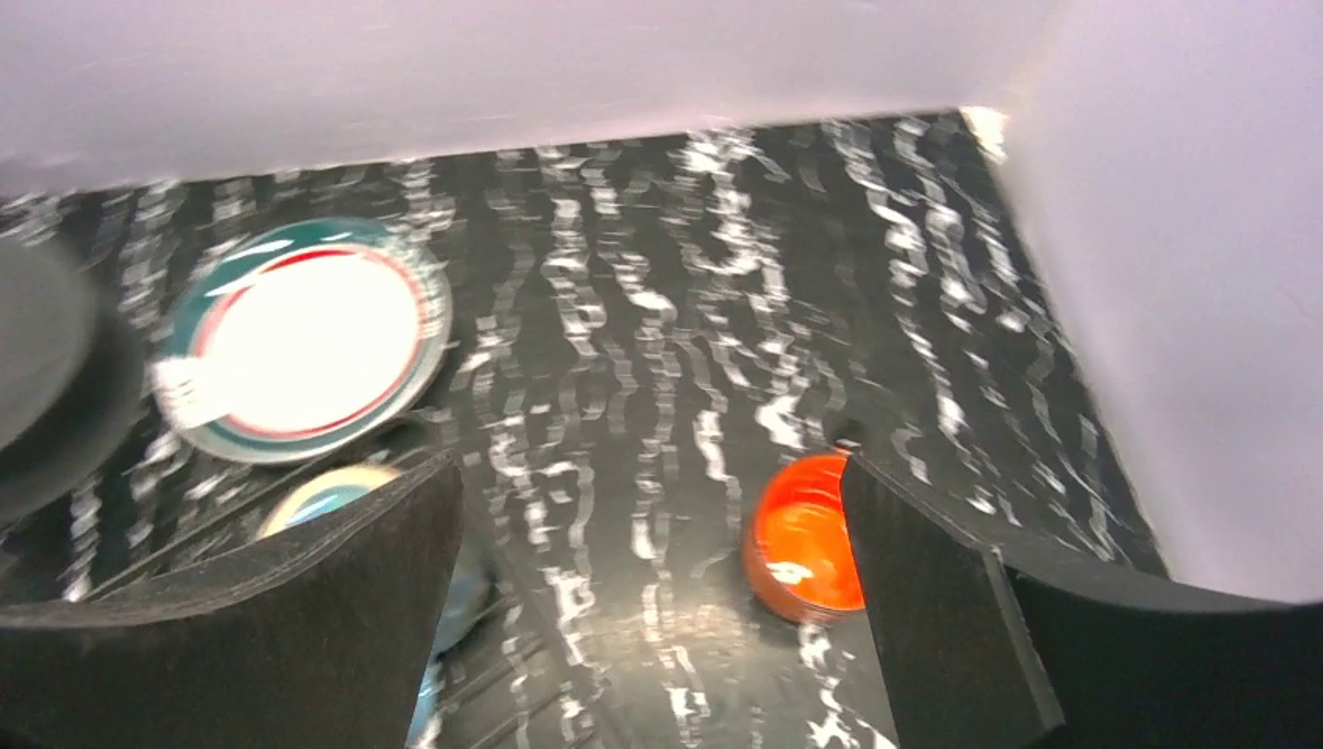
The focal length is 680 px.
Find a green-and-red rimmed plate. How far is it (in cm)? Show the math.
Position in the image: (309, 334)
Edge pixels: (168, 419), (434, 259)
Span in pixels = √((434 - 168)² + (419 - 259)²) = 310 px
Actual span ≈ 21.0 cm
Depth = focal length · actual span / span in pixels = 680 · 21.0 / 310 = 46.1 cm
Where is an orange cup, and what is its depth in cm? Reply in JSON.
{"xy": [801, 570], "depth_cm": 39.2}
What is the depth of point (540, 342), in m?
0.517
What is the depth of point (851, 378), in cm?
50.7
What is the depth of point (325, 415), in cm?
47.2
